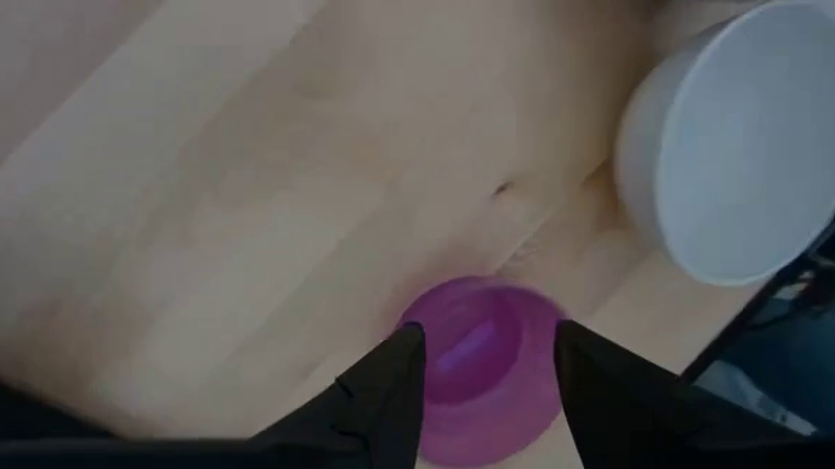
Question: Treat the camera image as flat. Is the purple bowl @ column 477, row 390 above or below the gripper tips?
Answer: below

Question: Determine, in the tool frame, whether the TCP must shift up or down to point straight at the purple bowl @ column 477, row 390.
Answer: down

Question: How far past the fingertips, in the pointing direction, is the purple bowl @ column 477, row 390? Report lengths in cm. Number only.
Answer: 15.9

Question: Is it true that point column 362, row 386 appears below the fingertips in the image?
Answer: yes

